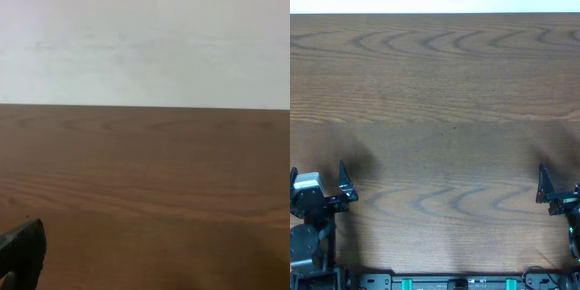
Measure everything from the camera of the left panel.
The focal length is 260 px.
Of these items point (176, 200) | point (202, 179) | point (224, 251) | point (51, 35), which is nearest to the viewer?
point (224, 251)

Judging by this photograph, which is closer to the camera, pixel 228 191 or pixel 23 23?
pixel 228 191

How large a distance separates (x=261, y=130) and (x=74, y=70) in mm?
450

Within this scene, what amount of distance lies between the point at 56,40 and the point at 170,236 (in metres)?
0.522

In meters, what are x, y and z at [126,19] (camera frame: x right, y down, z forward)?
(-0.037, -0.264, 0.554)

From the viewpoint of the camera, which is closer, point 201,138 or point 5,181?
point 5,181

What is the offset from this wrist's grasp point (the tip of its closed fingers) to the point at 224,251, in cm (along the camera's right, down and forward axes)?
(7.6, 8.1, 18.0)

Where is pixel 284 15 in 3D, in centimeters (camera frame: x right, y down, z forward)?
(26.8, -24.9, 47.2)

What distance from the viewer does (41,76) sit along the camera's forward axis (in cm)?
67.6

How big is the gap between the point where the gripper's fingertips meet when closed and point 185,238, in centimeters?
21.7

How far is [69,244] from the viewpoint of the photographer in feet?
1.008

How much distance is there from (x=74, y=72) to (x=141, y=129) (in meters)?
0.241

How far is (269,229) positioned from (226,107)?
1.175 feet

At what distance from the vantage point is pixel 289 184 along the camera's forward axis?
353 mm

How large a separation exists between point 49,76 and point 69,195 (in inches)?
15.68

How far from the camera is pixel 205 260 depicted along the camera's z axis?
26.8 cm

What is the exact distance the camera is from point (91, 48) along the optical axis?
0.605 metres

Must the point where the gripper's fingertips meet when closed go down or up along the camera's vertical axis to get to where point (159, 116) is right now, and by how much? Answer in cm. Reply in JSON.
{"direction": "up", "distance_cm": 9.6}

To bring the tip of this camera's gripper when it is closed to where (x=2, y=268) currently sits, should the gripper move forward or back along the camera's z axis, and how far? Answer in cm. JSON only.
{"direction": "back", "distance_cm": 1.8}

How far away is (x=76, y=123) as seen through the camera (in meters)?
0.590

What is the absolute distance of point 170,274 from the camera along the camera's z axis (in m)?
0.260

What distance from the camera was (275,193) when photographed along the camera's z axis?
34.0cm

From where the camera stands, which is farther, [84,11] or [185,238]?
[84,11]

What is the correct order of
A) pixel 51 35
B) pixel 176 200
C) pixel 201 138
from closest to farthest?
pixel 176 200, pixel 201 138, pixel 51 35

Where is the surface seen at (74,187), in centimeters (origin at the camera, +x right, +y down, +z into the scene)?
(-10.2, 6.2, 39.7)

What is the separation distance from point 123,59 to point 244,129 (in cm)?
31.1

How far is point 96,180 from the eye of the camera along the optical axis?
1.330 feet
